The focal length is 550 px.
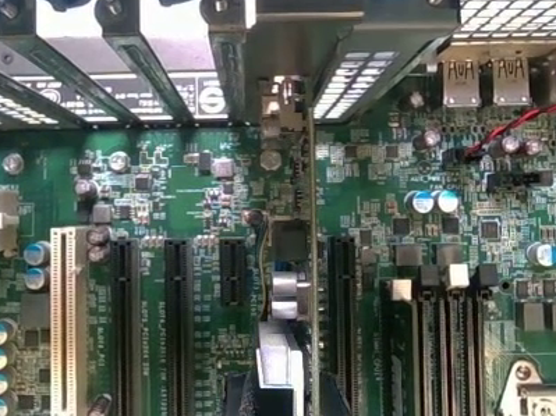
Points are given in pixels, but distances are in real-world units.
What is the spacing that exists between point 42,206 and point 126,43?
0.122 meters

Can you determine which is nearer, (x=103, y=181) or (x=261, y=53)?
(x=261, y=53)

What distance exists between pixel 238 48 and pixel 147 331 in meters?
0.132

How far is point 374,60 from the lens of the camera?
12.3cm

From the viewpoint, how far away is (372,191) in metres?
0.214

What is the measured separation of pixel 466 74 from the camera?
20.0 centimetres

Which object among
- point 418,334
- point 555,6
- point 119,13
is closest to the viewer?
point 119,13

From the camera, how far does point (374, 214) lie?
21.4cm

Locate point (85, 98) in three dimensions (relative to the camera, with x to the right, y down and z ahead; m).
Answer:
(-0.058, -0.033, 0.160)

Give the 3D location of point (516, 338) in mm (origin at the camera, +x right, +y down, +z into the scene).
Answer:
(90, 49, 216)

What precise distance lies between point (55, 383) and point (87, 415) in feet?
0.058

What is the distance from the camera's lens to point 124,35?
10.3cm

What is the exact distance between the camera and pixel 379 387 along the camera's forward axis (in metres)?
0.213

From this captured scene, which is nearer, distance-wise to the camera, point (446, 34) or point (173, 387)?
point (446, 34)

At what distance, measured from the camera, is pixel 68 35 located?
10.4 centimetres

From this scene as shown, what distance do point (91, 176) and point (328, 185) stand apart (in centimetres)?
9.2

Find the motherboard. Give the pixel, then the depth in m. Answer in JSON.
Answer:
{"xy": [167, 181], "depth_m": 0.211}

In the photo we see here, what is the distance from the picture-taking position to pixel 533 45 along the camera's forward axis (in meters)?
0.185

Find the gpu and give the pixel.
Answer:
(283, 304)
